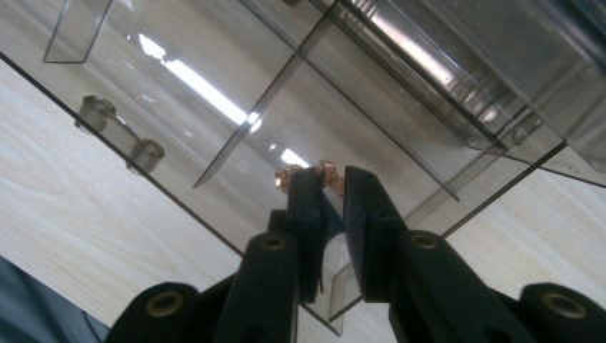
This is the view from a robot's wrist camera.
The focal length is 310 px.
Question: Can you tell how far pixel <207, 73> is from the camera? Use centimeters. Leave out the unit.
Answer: 15.3

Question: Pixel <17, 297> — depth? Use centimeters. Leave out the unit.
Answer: 23.2

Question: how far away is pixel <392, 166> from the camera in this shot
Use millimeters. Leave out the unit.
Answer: 158

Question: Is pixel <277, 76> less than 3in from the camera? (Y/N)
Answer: N

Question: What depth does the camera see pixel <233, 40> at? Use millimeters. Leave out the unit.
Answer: 148

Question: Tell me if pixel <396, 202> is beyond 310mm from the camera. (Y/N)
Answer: N

